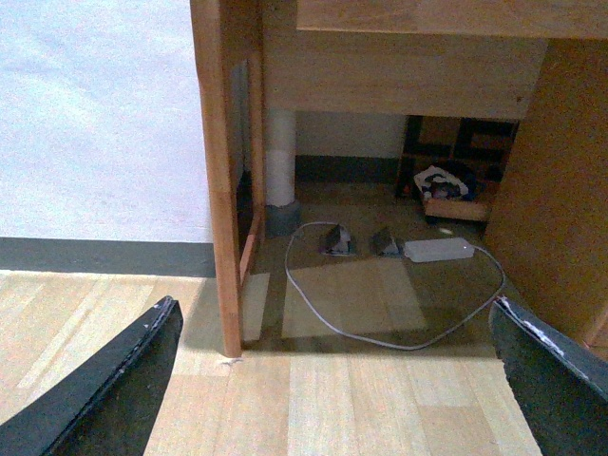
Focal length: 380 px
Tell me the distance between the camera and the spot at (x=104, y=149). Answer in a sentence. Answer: The camera depth at the spot at (x=104, y=149) is 86.0 cm.
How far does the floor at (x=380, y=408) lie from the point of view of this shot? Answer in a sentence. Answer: In this image, the depth of the floor at (x=380, y=408) is roughly 67.7 cm.
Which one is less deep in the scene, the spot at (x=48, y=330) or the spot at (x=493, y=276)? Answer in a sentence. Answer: Of the two, the spot at (x=48, y=330) and the spot at (x=493, y=276), the one nearest the camera is the spot at (x=48, y=330).
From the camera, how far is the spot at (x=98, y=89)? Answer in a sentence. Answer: The spot at (x=98, y=89) lies at roughly 78.3 cm from the camera.
